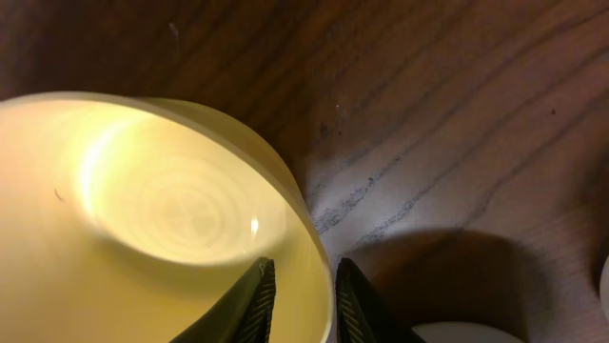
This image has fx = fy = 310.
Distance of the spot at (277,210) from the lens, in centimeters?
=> Close to 13 centimeters.
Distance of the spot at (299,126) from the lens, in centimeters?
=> Close to 11 centimeters.
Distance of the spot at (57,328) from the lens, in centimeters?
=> Close to 11 centimeters.
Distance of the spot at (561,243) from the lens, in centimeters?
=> Close to 13 centimeters.
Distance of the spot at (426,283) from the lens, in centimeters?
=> Close to 14 centimeters.
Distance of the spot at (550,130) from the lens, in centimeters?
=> Close to 11 centimeters.
